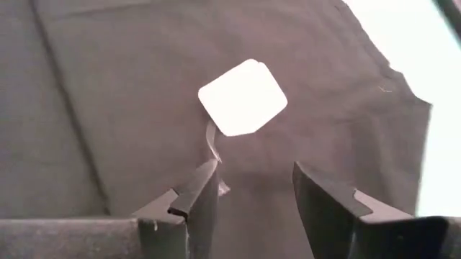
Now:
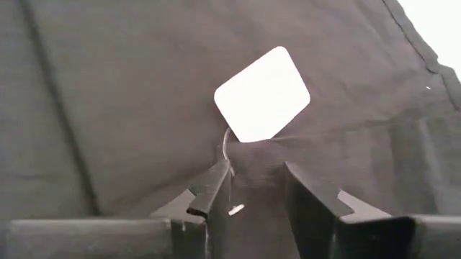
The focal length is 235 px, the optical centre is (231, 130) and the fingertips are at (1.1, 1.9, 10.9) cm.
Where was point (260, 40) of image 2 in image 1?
[238, 50]
